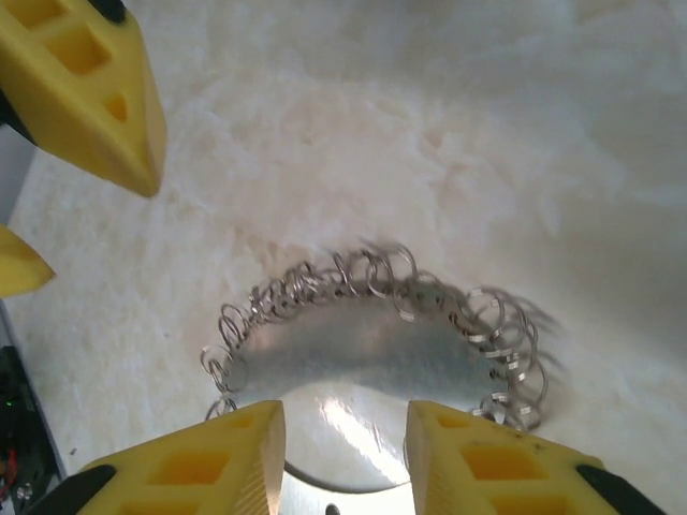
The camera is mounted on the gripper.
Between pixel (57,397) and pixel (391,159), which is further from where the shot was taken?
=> pixel (57,397)
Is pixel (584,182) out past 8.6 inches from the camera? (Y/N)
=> N
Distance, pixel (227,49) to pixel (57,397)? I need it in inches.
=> 14.2
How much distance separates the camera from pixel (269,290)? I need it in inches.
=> 10.1
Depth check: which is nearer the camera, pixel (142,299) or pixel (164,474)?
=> pixel (164,474)
